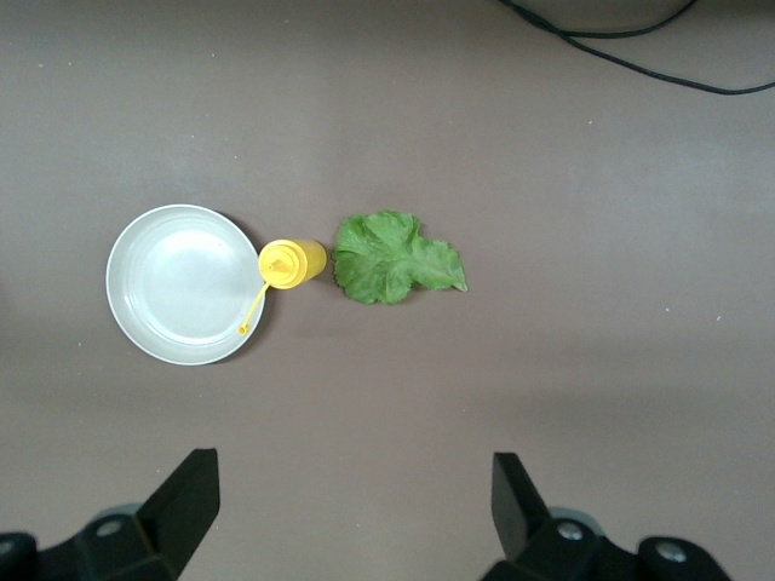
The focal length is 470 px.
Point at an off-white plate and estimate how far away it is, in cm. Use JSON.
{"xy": [184, 281], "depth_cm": 58.7}
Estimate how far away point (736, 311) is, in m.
0.57
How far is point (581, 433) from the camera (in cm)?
59.4
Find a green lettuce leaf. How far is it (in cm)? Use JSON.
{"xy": [383, 254], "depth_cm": 56.0}
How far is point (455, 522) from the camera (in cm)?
61.6
